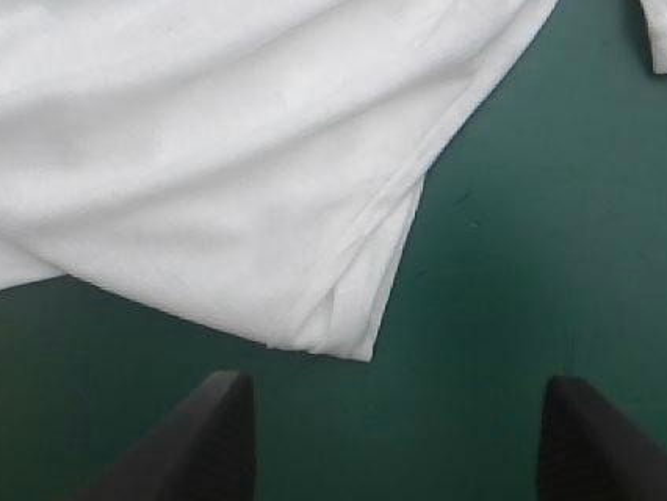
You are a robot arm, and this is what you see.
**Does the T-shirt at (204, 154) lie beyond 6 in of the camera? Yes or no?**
Yes

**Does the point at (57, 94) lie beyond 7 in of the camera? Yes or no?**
Yes

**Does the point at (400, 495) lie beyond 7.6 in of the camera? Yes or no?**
Yes

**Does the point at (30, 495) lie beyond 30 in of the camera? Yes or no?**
No

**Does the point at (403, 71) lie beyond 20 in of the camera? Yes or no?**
No

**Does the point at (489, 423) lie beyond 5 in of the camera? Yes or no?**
Yes

